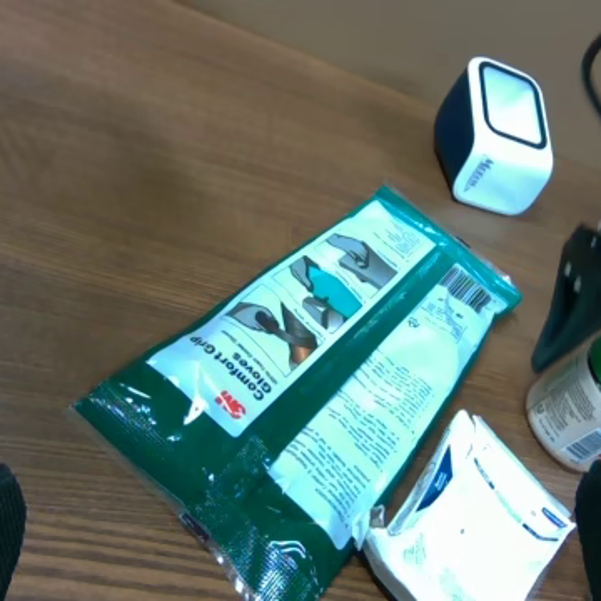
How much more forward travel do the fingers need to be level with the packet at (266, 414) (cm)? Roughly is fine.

Only counting the approach direction, the packet at (266, 414) is forward of the fingertip plane by 15 centimeters.

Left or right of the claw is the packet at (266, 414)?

For alignment with the packet at (266, 414), the direction of travel is left.

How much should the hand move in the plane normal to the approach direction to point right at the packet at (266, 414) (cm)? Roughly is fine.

Aligning the claw with the packet at (266, 414) in the gripper's own frame takes 2 centimeters to the left and 10 centimeters down.

